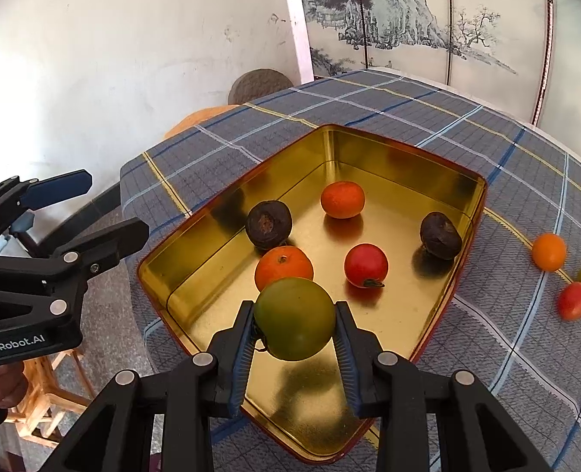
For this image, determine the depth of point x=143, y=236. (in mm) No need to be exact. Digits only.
126

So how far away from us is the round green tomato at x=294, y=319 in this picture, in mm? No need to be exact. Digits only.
101

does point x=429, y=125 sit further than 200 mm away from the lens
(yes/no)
yes

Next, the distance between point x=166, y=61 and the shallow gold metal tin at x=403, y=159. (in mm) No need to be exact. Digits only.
1560

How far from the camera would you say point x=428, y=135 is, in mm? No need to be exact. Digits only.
322

